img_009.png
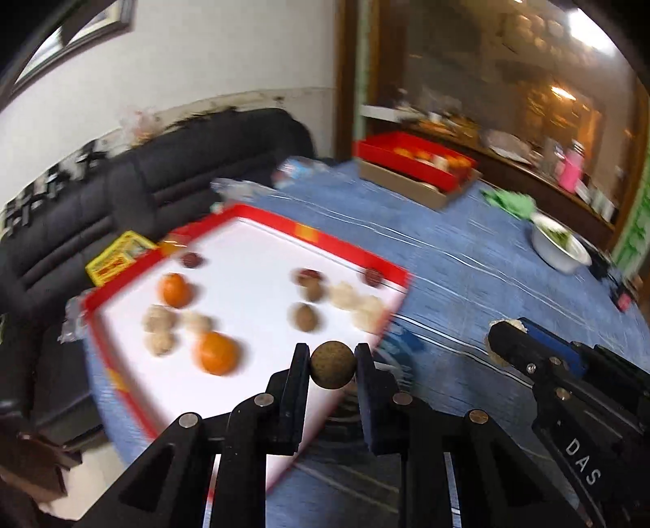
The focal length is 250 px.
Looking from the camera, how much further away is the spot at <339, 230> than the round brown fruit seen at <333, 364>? Around 25.1cm, I think.
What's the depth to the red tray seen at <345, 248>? 28.9cm or so.
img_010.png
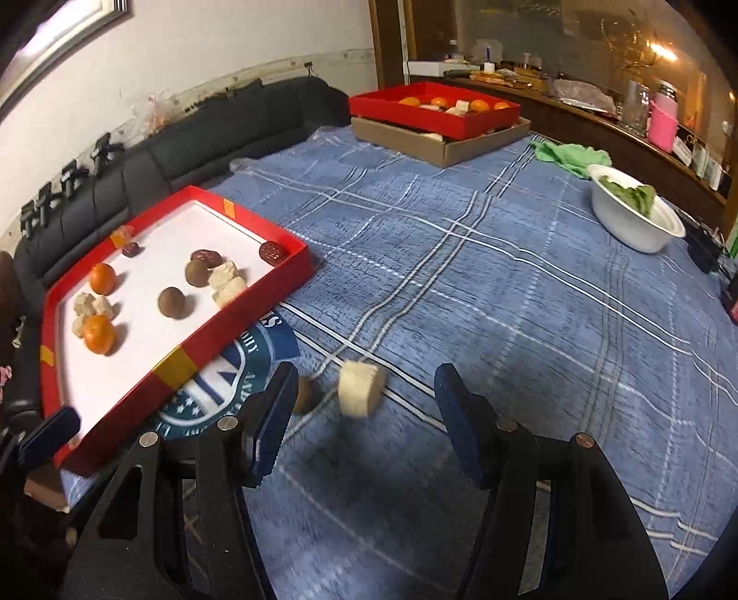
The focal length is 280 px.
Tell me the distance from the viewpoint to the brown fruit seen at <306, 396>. It's about 14.1cm away.
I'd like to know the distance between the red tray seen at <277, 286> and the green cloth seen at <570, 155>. They're about 49.2cm apart.
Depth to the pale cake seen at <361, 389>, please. 13.1cm.
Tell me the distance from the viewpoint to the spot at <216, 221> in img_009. 31.8cm.
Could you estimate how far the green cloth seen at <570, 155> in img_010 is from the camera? Depth: 33.8cm.
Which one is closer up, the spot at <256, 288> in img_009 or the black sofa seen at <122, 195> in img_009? Going with the spot at <256, 288> in img_009.
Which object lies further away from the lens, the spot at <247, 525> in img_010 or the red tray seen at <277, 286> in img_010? The red tray seen at <277, 286> in img_010 is the farther one.
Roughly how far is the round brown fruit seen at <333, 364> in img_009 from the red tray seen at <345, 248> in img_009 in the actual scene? approx 19.9cm
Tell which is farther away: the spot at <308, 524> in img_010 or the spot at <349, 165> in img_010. That's the spot at <349, 165> in img_010.
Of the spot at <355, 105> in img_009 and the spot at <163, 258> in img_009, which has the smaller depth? The spot at <163, 258> in img_009 is in front.
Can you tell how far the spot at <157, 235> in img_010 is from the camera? Roughly 28.5cm from the viewpoint.
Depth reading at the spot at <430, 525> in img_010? Its depth is about 10.0cm.
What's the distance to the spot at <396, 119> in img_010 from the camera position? It's 38.0cm away.
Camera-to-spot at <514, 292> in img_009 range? 27.7cm or so.
